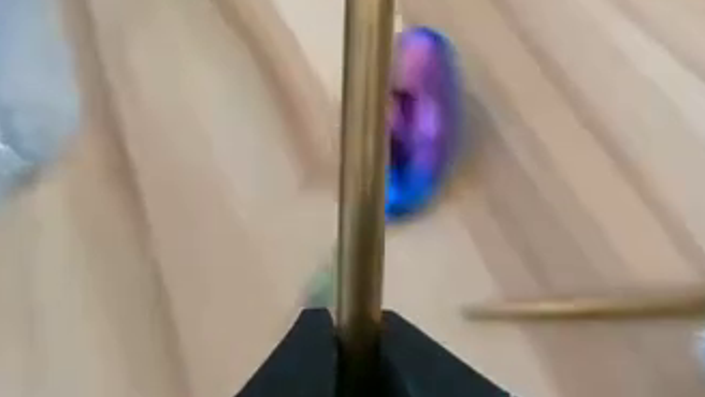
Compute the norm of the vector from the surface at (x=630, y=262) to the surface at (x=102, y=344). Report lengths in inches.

7.9 in

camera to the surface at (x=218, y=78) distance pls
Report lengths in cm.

31.5 cm

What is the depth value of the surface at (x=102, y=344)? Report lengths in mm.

279 mm

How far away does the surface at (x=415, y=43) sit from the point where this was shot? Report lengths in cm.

23.4 cm

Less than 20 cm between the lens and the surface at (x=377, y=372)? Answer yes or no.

yes

